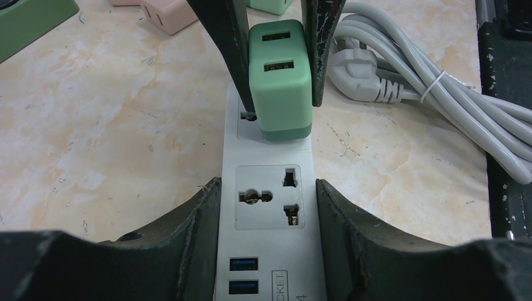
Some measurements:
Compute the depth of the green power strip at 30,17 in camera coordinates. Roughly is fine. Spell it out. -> Twenty-three centimetres
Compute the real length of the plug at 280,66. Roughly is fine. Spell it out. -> Six centimetres
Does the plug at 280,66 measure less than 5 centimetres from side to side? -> Yep
